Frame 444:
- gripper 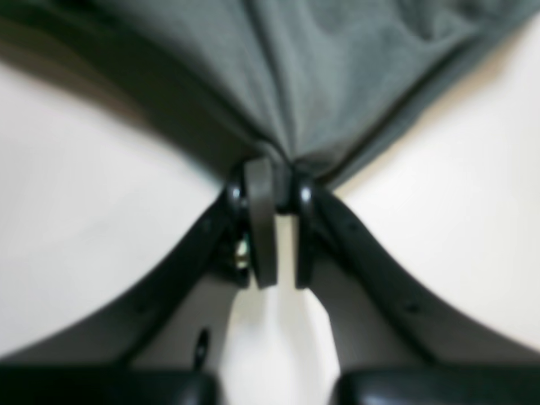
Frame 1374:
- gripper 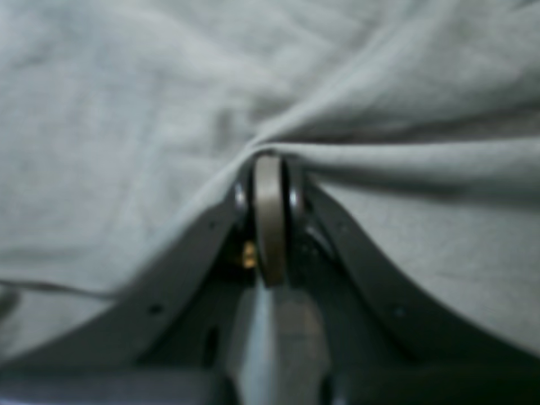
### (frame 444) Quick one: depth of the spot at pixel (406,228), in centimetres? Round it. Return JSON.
{"value_cm": 14}

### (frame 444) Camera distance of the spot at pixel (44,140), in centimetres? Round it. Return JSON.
{"value_cm": 11}

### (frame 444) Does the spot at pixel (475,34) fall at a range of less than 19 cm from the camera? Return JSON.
{"value": true}

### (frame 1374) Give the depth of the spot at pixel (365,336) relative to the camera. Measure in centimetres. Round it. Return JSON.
{"value_cm": 6}

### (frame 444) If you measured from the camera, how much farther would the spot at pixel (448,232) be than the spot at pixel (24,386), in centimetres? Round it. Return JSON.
{"value_cm": 10}

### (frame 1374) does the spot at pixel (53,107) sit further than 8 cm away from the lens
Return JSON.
{"value": true}

